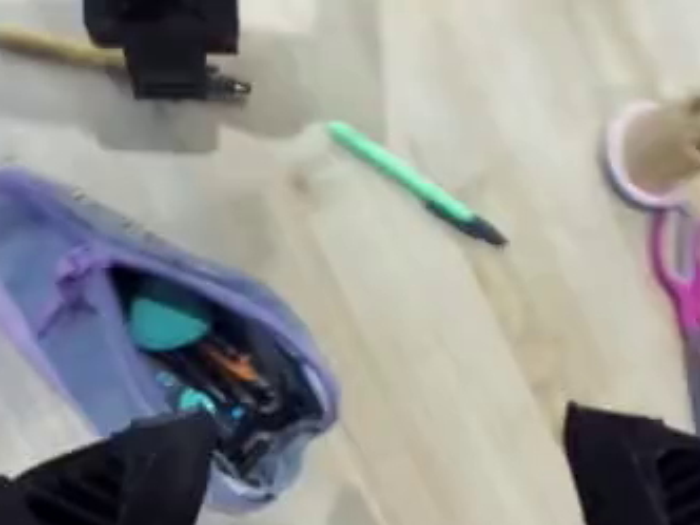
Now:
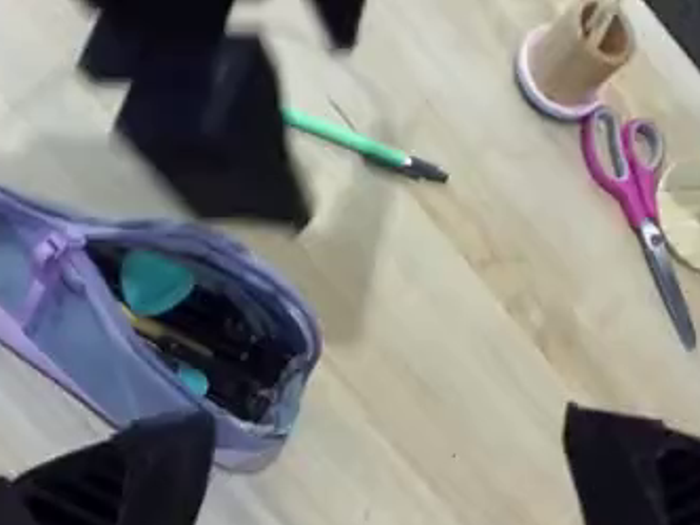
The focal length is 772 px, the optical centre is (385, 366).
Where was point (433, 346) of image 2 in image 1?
[450, 418]
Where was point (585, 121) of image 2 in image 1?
[660, 212]
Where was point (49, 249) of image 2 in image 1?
[70, 267]
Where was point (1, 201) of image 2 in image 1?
[33, 193]
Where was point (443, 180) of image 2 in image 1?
[501, 244]
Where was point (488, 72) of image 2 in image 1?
[574, 140]
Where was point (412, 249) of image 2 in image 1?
[451, 312]
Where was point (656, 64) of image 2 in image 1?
out of view
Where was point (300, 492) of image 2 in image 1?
out of view
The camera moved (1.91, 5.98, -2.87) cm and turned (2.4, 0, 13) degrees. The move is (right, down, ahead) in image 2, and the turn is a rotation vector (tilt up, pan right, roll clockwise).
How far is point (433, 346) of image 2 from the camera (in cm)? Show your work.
Match in image 1: (450, 418)
Lens distortion: small
With the camera's turn undone = (450, 418) rotated by (-2.4, 0, -13) degrees = (464, 434)
Shift in y = 434 − 346 = 88 px
Pixels from centre = 434 − 366 = 68 px
Depth = (focal length × move down − pixels from centre × move ahead) ÷ shift = (772 × 5.98 − 68 × (-2.87)) ÷ 88 = (4616.56 − (-195.16)) ÷ 88 = 4811.72 ÷ 88 = 54.7 cm
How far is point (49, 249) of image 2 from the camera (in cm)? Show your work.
Match in image 1: (70, 267)
Lens distortion: small
With the camera's turn undone = (70, 267) rotated by (-2.4, 0, -13) degrees = (60, 372)
Shift in y = 372 − 249 = 123 px
Pixels from centre = 372 − 366 = 6 px
Depth = (focal length × move down − pixels from centre × move ahead) ÷ shift = (772 × 5.98 − 6 × (-2.87)) ÷ 123 = (4616.56 − (-17.22)) ÷ 123 = 4633.78 ÷ 123 = 37.7 cm
